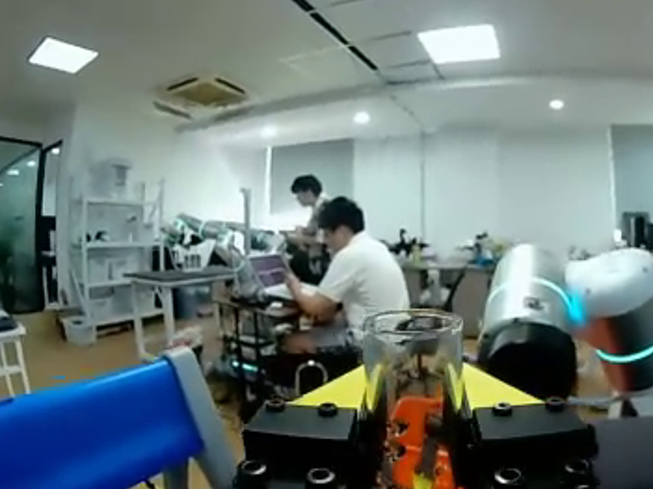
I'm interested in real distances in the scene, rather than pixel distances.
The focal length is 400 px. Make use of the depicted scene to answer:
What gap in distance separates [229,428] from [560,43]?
3668 millimetres

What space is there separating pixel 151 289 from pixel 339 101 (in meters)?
3.195

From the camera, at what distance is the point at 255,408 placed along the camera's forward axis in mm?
2250

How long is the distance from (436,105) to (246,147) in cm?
352.4

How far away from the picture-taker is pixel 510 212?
470.9 centimetres

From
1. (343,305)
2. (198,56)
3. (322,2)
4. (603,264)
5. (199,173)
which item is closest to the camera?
(603,264)

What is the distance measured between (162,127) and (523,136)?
4.889m

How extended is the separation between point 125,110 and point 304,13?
3092mm

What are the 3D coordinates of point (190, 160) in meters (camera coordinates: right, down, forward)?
(-2.024, -1.169, 5.467)

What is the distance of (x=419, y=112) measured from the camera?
4470 mm

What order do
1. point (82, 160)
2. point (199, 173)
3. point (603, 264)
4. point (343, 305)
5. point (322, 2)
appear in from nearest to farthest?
point (603, 264)
point (343, 305)
point (322, 2)
point (82, 160)
point (199, 173)

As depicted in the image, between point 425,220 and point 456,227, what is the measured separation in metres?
0.454

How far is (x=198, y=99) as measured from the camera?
411.0cm

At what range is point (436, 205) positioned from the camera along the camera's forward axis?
5.192m

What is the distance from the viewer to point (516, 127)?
15.226 feet

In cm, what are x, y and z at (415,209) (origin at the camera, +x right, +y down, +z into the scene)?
(122.5, -48.5, 533.3)

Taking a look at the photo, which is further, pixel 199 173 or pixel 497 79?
pixel 199 173

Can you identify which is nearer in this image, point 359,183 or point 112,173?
point 112,173

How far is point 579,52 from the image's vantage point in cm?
259.6

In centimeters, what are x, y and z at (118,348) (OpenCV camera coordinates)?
(-207.9, 101.2, 339.6)

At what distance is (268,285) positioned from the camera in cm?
232.8

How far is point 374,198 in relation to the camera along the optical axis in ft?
18.526

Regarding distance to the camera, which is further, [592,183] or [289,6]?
[592,183]
